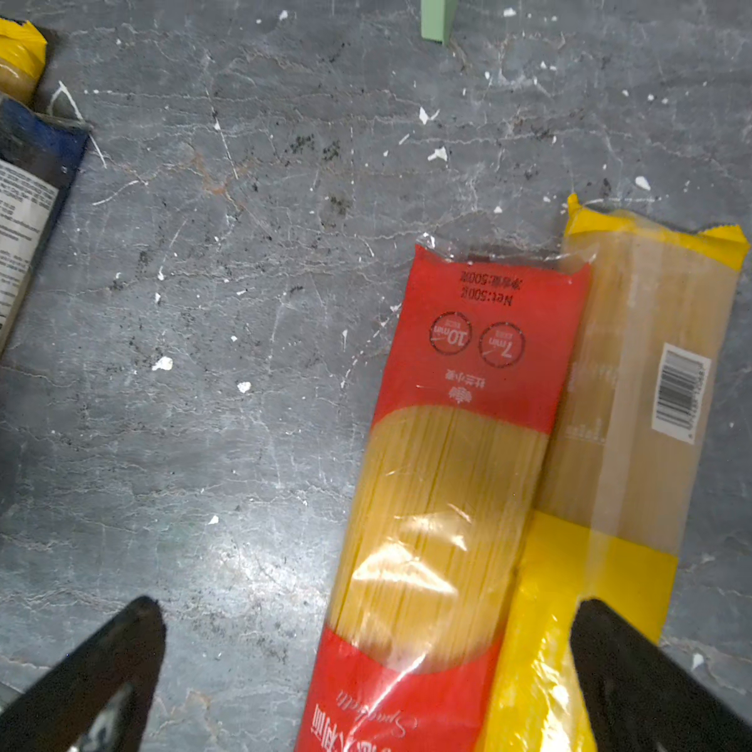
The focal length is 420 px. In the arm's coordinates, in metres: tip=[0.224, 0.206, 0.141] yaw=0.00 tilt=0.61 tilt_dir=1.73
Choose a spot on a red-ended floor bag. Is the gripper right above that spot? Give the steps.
Red-ended floor bag: pixel (453, 489)
Going straight down, the gripper lands at: (401, 526)
Offset right in the image ~ 0.024 m
Offset up in the image ~ 0.016 m
Image right, in the arm's axes = (cos(yaw), sin(yaw)) = (cos(0.00), sin(0.00)) = (1.000, 0.000)
Image up, in the arm's axes = (-sin(yaw), cos(yaw)) = (0.000, 1.000)
Move = offset right * image right + offset up * image up = 0.024 * (1.000, 0.000) + 0.016 * (0.000, 1.000) = (0.024, 0.016) m
New position = tip + move = (0.224, 0.206) + (0.024, 0.016) = (0.248, 0.222) m
Length of the move = sqrt(0.024**2 + 0.016**2) = 0.029 m
Lined up (within 0.02 m)? 0.029 >= 0.02, so no
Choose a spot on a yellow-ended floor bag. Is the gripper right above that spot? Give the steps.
Yellow-ended floor bag: pixel (635, 416)
Going straight down, the gripper lands at: (401, 526)
Offset right in the image ~ 0.102 m
Offset up in the image ~ 0.047 m
Image right, in the arm's axes = (cos(yaw), sin(yaw)) = (cos(0.00), sin(0.00)) = (1.000, 0.000)
Image up, in the arm's axes = (-sin(yaw), cos(yaw)) = (0.000, 1.000)
Move = offset right * image right + offset up * image up = 0.102 * (1.000, 0.000) + 0.047 * (0.000, 1.000) = (0.102, 0.047) m
New position = tip + move = (0.224, 0.206) + (0.102, 0.047) = (0.326, 0.253) m
Length of the move = sqrt(0.102**2 + 0.047**2) = 0.112 m
Lined up (within 0.02 m)? 0.112 >= 0.02, so no
